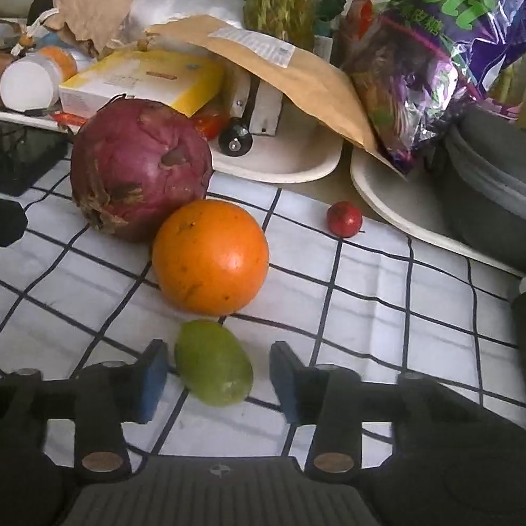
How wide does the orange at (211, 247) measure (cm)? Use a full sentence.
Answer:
The orange at (211, 247) measures 5.1 cm across.
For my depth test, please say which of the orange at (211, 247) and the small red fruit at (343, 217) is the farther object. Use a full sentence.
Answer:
Between the orange at (211, 247) and the small red fruit at (343, 217), the greater distance from the camera belongs to the small red fruit.
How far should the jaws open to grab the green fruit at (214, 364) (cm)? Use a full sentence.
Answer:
A grasp on the green fruit at (214, 364) requires a jaw opening of about 2.7 cm.
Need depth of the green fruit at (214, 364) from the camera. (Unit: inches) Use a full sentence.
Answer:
The camera sees the green fruit at (214, 364) at a depth of 5.8 in.
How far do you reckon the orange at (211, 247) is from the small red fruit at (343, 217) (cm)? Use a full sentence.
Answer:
A straight line from the orange at (211, 247) to the small red fruit at (343, 217) would be 10.5 cm long.
